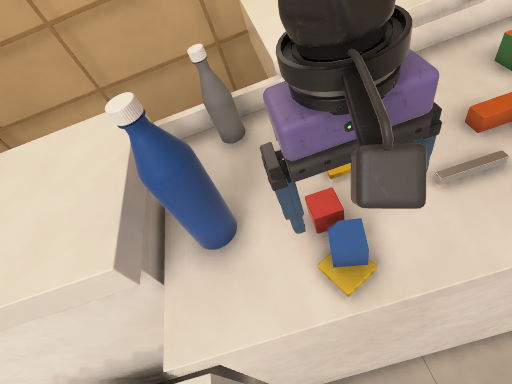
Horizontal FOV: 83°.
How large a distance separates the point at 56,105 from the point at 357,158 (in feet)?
5.435

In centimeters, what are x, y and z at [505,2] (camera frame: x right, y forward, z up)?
(46.6, 53.5, 35.4)

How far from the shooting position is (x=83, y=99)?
1.458 meters

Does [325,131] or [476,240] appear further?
[476,240]

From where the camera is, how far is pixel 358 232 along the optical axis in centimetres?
32.3

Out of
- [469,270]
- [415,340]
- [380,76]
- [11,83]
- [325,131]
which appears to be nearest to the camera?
[380,76]

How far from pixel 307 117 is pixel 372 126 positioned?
49 millimetres

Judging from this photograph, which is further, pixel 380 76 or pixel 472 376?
pixel 472 376

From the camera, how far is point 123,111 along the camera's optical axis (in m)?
0.256

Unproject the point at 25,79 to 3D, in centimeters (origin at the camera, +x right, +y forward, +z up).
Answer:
(-107.5, 133.7, 52.4)

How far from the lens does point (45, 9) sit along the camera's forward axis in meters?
1.162

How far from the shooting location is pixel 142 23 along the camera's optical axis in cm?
126.5

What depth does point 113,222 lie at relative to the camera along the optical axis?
34.4 centimetres

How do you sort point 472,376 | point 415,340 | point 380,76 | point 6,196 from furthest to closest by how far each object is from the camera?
point 472,376, point 415,340, point 6,196, point 380,76

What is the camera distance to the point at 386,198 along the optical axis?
0.342ft

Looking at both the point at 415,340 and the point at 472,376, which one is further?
the point at 472,376

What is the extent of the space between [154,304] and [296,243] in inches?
10.47

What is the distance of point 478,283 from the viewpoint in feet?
1.071

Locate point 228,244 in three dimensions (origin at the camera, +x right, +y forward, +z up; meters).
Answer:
(-0.041, 0.423, -0.077)

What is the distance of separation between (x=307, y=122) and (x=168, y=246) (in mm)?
356

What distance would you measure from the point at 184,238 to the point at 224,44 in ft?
4.046

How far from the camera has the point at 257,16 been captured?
0.701 m

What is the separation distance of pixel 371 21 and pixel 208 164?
0.439m
